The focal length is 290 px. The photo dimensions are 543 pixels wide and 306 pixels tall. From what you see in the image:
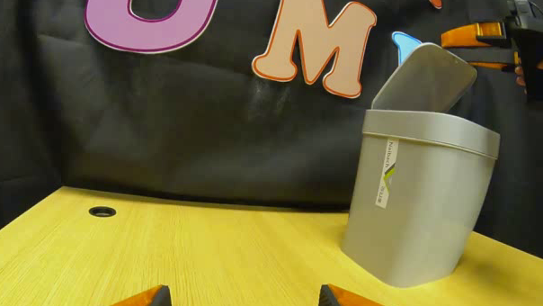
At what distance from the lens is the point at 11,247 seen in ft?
0.84

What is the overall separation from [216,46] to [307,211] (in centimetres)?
50.4

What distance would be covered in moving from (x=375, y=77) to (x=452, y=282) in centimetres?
56.5

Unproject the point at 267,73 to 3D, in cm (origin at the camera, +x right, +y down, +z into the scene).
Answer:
(-0.6, -18.6, 57.2)

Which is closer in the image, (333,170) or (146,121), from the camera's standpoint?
(146,121)

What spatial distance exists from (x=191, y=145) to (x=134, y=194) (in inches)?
7.51

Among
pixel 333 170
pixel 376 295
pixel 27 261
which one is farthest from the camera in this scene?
pixel 333 170

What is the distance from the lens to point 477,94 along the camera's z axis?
883 millimetres

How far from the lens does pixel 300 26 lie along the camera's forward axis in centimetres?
57.6

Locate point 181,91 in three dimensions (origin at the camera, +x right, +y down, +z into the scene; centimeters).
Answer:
(-17.0, -13.6, 51.9)

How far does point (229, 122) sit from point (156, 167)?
0.601ft

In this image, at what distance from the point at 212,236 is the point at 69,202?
1.028 feet

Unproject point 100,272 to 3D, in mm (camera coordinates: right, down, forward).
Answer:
(-210, 167, 281)

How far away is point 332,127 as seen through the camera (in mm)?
673

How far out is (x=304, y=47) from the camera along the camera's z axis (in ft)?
1.95

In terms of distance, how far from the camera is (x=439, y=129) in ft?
1.11

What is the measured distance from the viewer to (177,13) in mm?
460

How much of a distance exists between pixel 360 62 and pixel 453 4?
0.62m

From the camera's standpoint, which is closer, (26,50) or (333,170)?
(26,50)

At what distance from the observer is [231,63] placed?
21.20 inches

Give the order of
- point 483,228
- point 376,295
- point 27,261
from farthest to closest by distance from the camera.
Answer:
point 483,228, point 376,295, point 27,261

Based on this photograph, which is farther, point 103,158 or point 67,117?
point 103,158

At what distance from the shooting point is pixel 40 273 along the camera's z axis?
232 millimetres
